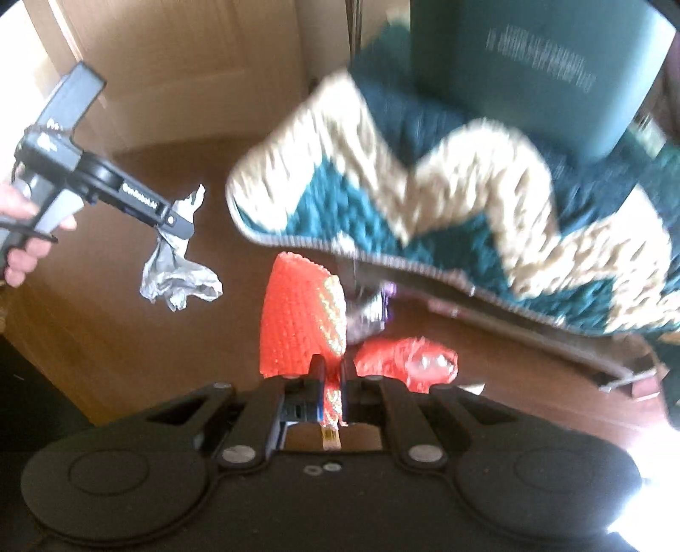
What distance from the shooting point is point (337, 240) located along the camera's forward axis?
349mm

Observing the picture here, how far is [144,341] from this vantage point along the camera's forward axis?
0.572 meters

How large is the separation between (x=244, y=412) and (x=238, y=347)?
506 millimetres

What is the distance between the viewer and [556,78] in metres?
0.134

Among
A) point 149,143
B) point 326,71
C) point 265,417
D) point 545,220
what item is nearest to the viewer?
point 265,417

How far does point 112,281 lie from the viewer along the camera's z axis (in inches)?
25.36

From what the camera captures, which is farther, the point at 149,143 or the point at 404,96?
the point at 149,143

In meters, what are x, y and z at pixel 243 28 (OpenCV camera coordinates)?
(-0.192, -0.572, 0.498)

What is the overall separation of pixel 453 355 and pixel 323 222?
0.309 meters

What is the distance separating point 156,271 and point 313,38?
2.261 ft

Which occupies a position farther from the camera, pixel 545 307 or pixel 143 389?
pixel 143 389

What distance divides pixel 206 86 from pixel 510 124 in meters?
0.758

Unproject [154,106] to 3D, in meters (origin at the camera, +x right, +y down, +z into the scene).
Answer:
(-0.509, -0.530, 0.699)

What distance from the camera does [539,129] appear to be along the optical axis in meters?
0.179

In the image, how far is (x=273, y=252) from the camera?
2.050ft

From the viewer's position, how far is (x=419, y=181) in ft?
0.785

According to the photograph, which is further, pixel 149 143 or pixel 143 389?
pixel 149 143

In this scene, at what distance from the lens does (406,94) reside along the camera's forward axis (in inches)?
8.43

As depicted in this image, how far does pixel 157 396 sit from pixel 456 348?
1.840 ft

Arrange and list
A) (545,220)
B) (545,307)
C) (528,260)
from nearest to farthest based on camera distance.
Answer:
(545,220)
(528,260)
(545,307)

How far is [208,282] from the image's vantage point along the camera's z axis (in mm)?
281

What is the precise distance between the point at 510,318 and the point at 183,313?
58.5 centimetres

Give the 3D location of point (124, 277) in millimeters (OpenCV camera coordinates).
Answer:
(-495, -34, 646)
